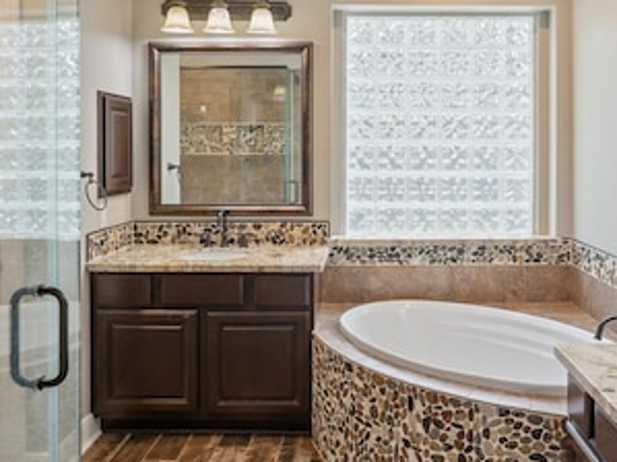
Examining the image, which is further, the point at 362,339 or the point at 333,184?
the point at 333,184

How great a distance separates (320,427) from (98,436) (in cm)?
118

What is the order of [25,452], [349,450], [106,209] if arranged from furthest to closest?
[106,209] → [349,450] → [25,452]

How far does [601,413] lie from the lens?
70.0 inches

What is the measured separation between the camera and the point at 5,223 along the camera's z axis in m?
1.83

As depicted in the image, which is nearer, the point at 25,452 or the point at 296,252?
the point at 25,452

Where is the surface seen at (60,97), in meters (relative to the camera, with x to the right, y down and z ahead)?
(-0.73, -0.40, 1.88)

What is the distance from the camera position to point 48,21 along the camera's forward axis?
1.85 metres

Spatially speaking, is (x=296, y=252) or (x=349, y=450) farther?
(x=296, y=252)

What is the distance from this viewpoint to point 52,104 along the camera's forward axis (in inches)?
73.2

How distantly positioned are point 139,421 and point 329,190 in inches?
63.0

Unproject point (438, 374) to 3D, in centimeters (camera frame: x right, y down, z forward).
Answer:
(52, 56, 248)

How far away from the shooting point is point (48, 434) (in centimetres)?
186

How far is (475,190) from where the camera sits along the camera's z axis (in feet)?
12.0

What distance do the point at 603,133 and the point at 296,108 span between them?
1730mm

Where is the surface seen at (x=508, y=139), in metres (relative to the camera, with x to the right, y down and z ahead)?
(1.23, -0.57, 3.64)

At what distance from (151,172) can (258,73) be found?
2.87 feet

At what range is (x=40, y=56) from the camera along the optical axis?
1.83 m

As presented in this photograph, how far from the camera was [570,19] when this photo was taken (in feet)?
11.3

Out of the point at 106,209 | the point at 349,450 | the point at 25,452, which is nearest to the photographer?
the point at 25,452

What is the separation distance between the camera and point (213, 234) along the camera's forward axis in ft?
12.3

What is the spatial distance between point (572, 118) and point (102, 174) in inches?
105

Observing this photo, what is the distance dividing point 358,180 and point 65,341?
7.42 feet
